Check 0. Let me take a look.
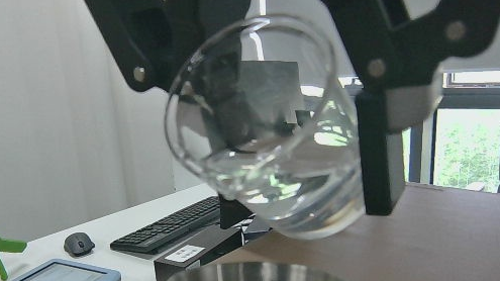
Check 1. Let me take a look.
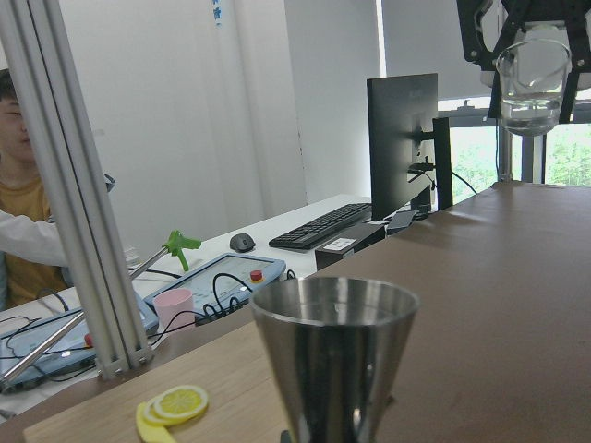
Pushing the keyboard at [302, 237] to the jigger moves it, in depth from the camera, closer
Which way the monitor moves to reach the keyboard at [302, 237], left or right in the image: left.
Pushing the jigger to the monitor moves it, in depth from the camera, farther
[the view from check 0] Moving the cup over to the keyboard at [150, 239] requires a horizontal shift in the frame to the left.
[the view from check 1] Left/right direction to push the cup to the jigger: left.
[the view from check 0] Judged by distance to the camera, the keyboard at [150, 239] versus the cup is farther.
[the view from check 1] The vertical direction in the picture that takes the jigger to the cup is up.
